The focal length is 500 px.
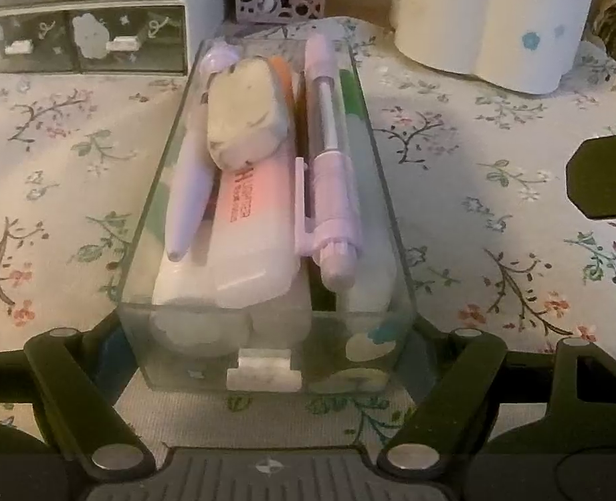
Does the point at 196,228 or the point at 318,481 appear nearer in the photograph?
the point at 318,481

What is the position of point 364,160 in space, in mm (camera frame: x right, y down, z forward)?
(18, -28, 153)

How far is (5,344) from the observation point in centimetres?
14.3

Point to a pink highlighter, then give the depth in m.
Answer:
(249,225), 0.126 m

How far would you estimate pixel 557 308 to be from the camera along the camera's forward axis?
17.1 cm

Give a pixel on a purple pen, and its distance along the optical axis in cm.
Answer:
[326,158], 14.0 cm

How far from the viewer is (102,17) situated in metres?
0.244

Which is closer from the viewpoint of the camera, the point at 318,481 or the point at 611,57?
the point at 318,481

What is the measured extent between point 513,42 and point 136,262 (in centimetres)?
24.8

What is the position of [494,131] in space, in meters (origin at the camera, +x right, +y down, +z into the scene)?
(0.103, -0.062, 0.254)

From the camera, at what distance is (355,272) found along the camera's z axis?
11.7 centimetres

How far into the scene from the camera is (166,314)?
0.110 metres

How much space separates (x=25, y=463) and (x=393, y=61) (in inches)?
12.08

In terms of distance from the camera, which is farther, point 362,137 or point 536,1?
point 536,1

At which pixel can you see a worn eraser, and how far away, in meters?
(246,118), 0.142 meters

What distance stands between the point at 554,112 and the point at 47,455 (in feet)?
1.013

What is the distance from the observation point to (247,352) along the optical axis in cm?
11.9

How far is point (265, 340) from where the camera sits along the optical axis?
118 millimetres

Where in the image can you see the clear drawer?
(162, 211)

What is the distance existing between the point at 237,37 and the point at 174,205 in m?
0.228

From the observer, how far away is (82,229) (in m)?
0.182
